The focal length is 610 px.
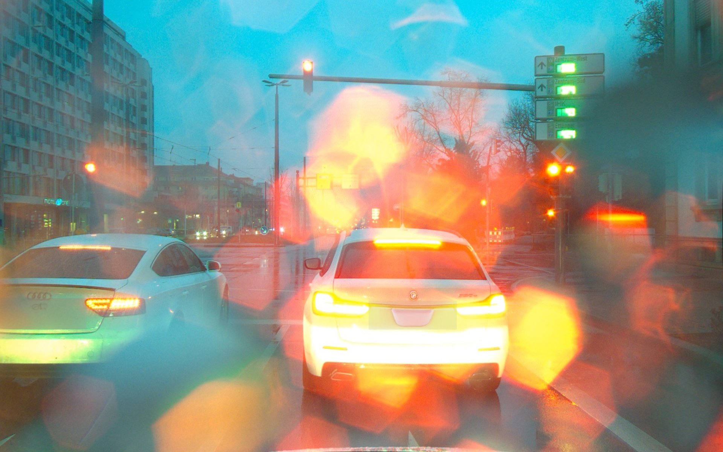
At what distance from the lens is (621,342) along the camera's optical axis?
8543mm

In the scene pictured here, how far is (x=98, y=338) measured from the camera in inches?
199

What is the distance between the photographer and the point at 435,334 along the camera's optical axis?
190 inches

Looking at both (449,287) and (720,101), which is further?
(720,101)

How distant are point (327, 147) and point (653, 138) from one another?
54.9 m

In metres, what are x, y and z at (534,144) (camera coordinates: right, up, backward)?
(4.53, 2.01, -16.49)

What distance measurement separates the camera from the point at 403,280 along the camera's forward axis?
192 inches

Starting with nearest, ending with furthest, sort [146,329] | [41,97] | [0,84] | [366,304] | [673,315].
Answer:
[366,304] → [146,329] → [673,315] → [0,84] → [41,97]

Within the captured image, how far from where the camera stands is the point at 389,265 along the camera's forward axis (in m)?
4.91

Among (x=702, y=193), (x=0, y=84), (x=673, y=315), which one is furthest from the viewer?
(x=0, y=84)

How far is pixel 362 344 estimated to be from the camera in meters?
4.81

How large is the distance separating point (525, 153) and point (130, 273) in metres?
13.2

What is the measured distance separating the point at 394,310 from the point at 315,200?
64.8m

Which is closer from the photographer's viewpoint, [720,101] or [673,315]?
[673,315]

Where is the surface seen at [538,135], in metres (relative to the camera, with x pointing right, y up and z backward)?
(4.63, 2.22, -16.41)

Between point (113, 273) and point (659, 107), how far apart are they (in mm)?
14637

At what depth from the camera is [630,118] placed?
625 inches

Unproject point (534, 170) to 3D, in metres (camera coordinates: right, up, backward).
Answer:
(4.55, 1.35, -16.58)

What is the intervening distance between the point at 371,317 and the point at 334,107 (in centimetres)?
6502

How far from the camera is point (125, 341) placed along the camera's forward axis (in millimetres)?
5051

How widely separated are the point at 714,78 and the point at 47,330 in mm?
16872

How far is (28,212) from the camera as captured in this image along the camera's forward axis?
58774mm

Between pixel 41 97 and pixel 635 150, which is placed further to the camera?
pixel 41 97
